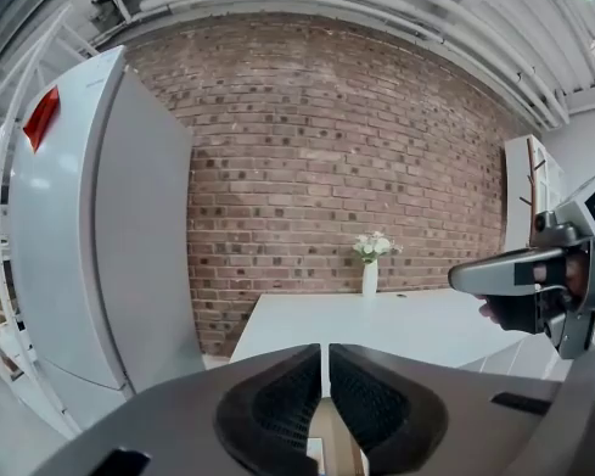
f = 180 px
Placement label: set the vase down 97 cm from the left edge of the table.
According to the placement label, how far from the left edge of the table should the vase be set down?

The label states that the vase should be set down 97 cm from the left edge of the table.

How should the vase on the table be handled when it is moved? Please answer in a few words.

Gently, keeping it upright.

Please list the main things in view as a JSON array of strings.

["brick wall", "refrigerator", "table", "vase", "flowers", "robotic gripper", "ceiling pipes"]

Tell me the distance from the viewpoint to the brick wall at (332, 149). Report lengths in cm. Use a full sentence.

Relative to the camera, the brick wall at (332, 149) sits at a depth of 88.5 cm.

Estimate depth: the surface at (327, 289). Report lengths in cm. Use a full sentence.

The camera's distance to the surface at (327, 289) comes out to 92.4 cm.

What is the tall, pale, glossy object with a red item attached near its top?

It appears to be a refrigerator.

